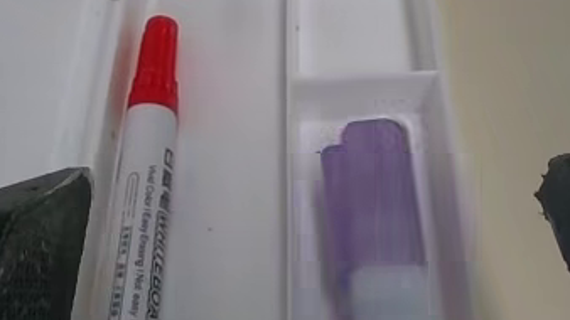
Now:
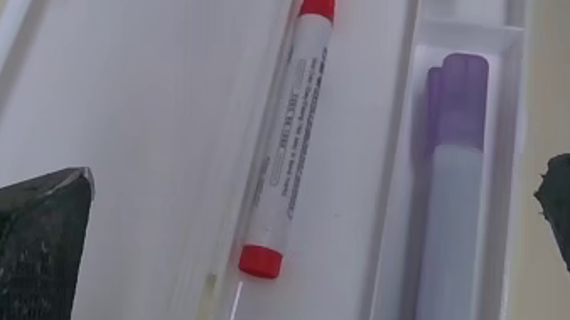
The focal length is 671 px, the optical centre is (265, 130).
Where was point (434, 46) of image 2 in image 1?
[325, 119]
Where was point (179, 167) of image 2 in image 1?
out of view
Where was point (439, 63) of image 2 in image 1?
[335, 139]
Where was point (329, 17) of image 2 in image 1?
[171, 106]
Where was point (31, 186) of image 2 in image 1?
on the gripper
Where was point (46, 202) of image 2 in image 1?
on the gripper
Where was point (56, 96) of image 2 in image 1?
out of view
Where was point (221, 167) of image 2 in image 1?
out of view
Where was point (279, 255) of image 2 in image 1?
out of view
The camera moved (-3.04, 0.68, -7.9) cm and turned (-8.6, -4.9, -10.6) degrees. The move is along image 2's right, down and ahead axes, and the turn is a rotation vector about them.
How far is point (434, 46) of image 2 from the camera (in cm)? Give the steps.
Match in image 1: (325, 119)
Lens distortion: small
Without the rotation = (325, 119) rotated by (8.6, 4.9, 10.6) degrees = (395, 34)
Parallax in x = 395 - 434 = -39 px
Pixels from centre = 395 - 265 = 130 px
Depth = (focal length · move right - pixels from centre · move ahead) / parallax = (671 · (-3.04) - 130 · (-7.9)) / (-39) = (-2039.84 - (-1027)) / (-39) = -1012.84 / (-39) = 26.0 cm
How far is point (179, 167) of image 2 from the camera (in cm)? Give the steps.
Match in image 1: out of view, so can't triangulate
Depth by eye ≈ 21.1 cm
